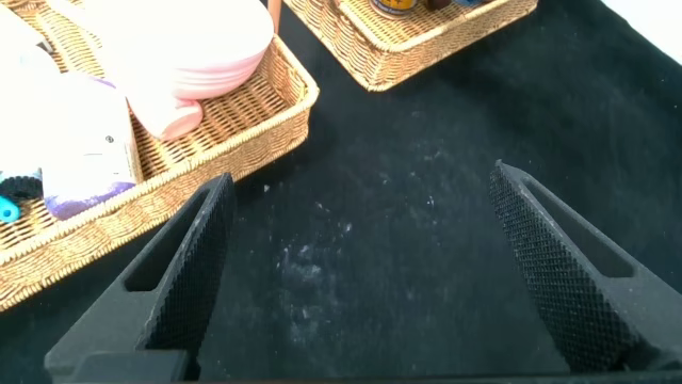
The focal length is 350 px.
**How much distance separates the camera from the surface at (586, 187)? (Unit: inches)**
16.7

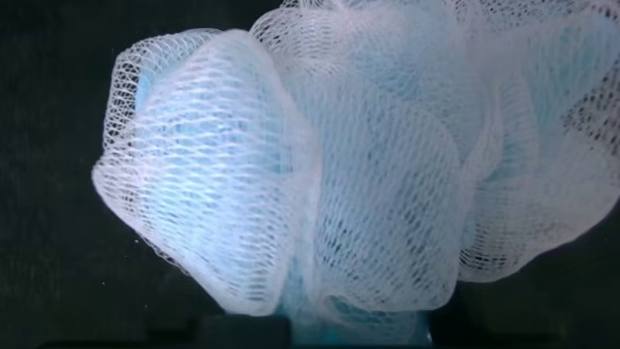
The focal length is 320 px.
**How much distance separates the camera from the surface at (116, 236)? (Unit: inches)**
6.0

